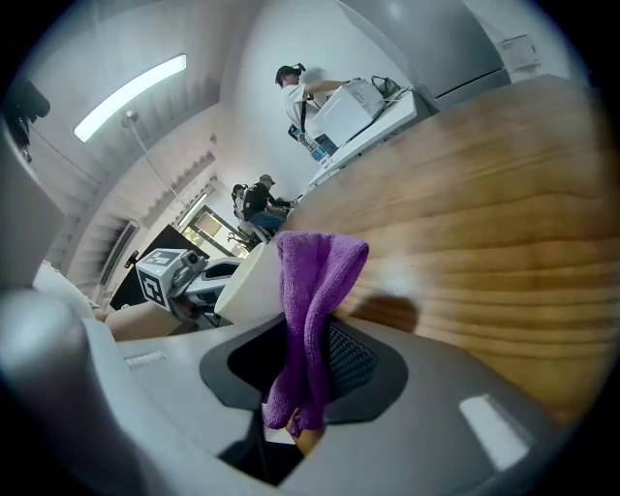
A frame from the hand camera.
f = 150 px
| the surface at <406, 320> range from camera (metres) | 0.086 |
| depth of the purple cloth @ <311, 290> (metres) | 0.095 |
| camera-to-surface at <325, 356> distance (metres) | 0.081 |
